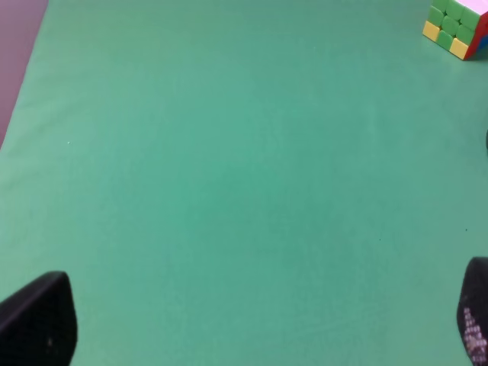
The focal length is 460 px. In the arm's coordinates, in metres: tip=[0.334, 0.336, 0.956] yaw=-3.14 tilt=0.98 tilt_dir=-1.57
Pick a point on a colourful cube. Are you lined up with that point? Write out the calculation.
Colourful cube: pixel (456, 24)
Where the gripper would land, going straight down: below the image
Gap right in the image ≈ 0.201 m
Gap up in the image ≈ 0.332 m
Image right, in the arm's axes = (cos(yaw), sin(yaw)) = (cos(-3.14), sin(-3.14)) = (-1.000, -0.002)
Image up, in the arm's axes = (-sin(yaw), cos(yaw)) = (0.002, -1.000)
Move = gap right * image right + gap up * image up = 0.201 * (-1.000, -0.002) + 0.332 * (0.002, -1.000) = (-0.200, -0.332) m
Target = tip + move = (0.334, 0.336) + (-0.200, -0.332) = (0.134, 0.004) m
Length of the move = sqrt((-0.200)^2 + (-0.332)^2) = 0.388 m
Lined up (within 0.02 m)? 0.388 >= 0.02, so no
